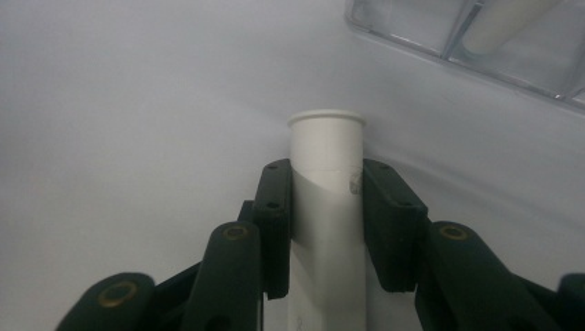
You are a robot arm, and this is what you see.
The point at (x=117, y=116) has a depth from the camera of 0.139m.
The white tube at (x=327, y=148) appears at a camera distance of 0.081m.
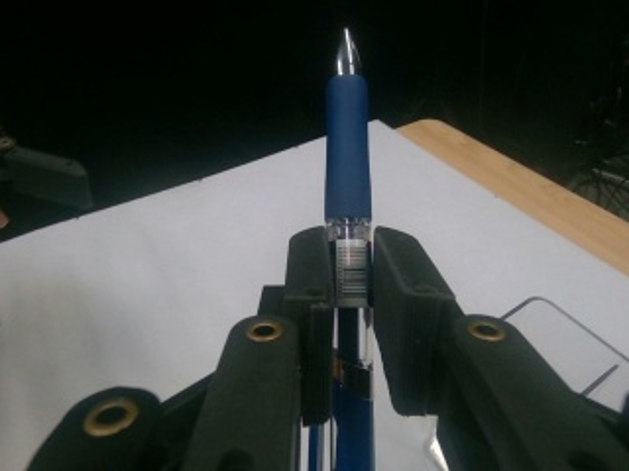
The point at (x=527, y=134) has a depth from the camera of 1.488m.
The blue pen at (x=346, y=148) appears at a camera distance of 0.096m.
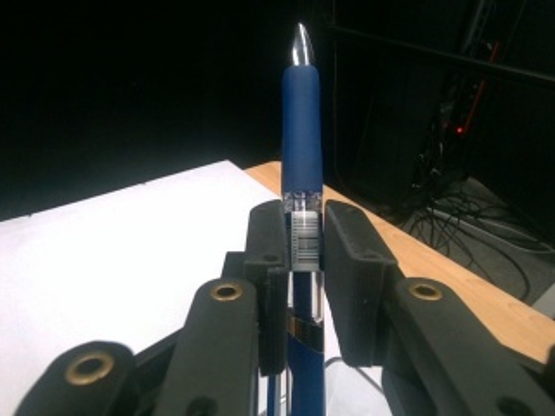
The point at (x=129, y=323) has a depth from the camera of 0.285m.
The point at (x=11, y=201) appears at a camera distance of 0.658m.
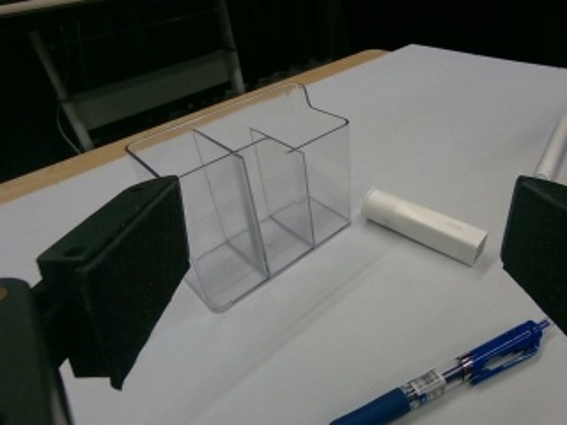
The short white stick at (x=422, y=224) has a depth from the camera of 0.263m.
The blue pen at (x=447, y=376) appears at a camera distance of 0.185m.
